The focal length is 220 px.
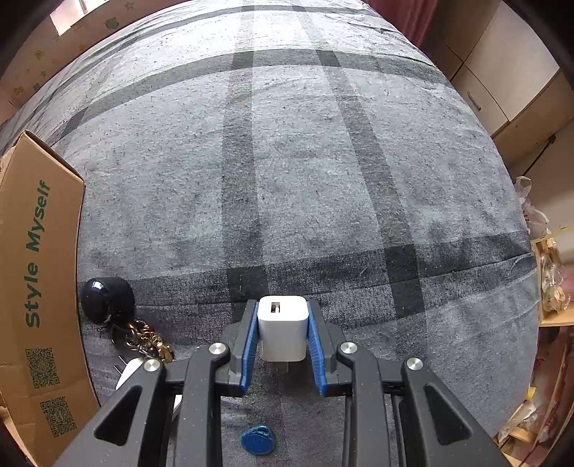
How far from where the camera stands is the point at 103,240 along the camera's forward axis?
15.8 centimetres

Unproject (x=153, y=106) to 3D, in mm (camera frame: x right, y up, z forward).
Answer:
(-159, 174, 195)

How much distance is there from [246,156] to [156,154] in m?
0.094

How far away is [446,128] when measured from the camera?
18.8cm

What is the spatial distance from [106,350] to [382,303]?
23.8 centimetres

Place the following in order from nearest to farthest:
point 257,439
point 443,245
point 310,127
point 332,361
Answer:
1. point 332,361
2. point 257,439
3. point 443,245
4. point 310,127

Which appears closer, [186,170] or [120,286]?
[120,286]

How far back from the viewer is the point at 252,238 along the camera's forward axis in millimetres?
158

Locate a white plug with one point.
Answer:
(131, 370)

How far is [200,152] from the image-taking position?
0.177m

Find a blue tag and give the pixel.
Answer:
[258,439]

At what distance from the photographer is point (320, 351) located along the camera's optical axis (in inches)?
3.11

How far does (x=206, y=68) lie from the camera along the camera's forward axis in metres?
0.208

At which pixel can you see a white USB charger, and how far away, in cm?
(283, 327), 10.5 cm

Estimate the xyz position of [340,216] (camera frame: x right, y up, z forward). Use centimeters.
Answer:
(4.4, 2.5, 16.2)

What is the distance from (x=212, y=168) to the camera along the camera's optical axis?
17.2cm

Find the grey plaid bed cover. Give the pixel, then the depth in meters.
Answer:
(305,161), 0.174 meters

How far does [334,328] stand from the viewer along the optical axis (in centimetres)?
9.7

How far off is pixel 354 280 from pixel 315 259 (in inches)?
1.26

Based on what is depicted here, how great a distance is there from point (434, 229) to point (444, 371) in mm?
127

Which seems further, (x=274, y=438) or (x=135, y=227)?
(x=135, y=227)
